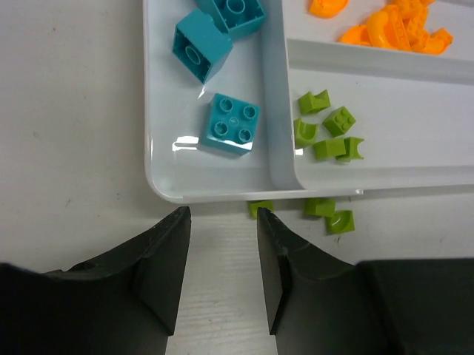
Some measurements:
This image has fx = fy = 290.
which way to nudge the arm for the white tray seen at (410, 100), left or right Right.
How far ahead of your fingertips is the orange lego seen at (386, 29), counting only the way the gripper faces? 0.171 m.
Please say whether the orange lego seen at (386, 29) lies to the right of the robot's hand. Yes.
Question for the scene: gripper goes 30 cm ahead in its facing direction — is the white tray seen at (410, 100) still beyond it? No.
